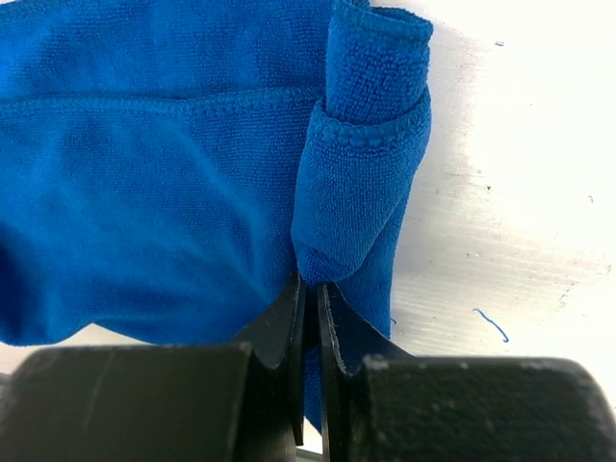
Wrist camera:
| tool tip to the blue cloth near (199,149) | 6.7 cm |
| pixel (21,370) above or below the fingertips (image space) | below |
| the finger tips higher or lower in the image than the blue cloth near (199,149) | lower |
